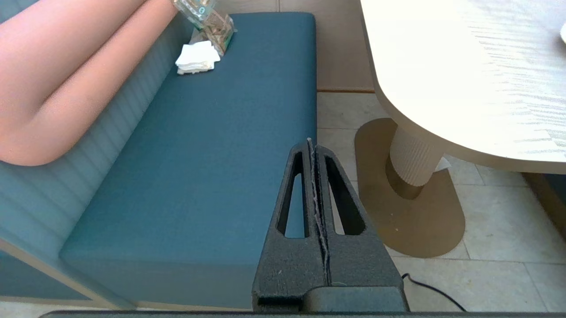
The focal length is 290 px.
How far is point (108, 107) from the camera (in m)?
0.729
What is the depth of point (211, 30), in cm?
103.6
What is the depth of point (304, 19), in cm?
126.3
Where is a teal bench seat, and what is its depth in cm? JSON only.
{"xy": [164, 242], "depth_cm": 60.1}
